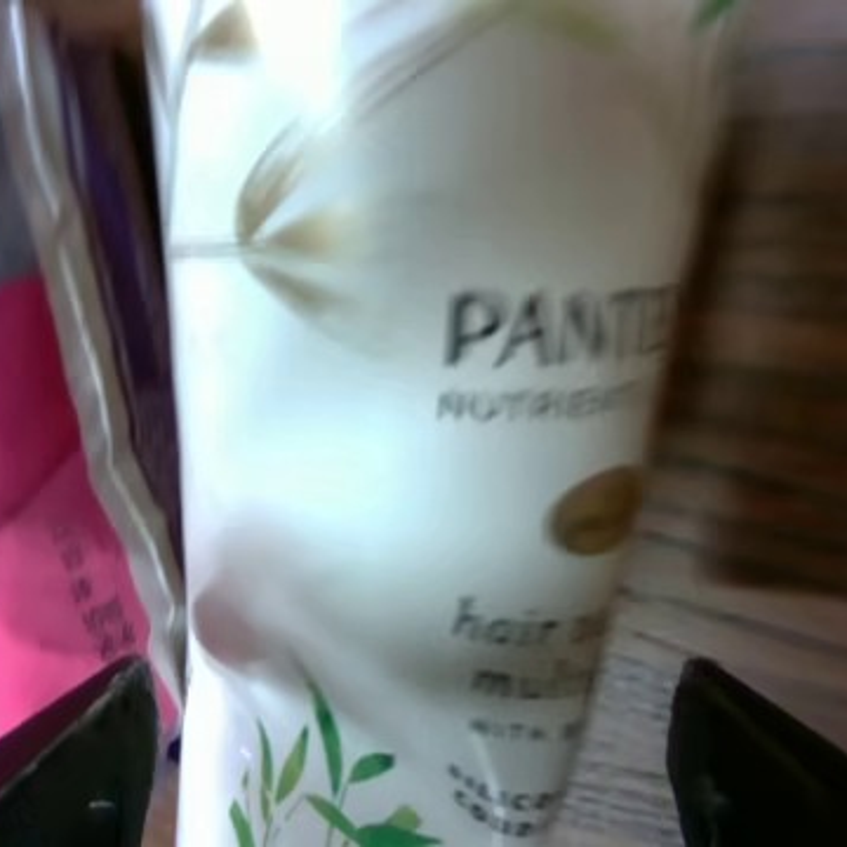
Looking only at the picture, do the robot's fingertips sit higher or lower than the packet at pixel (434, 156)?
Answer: lower
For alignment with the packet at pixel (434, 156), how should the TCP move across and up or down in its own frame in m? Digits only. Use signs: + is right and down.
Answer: [0.002, -0.065]
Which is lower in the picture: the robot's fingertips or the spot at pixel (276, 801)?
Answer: the spot at pixel (276, 801)
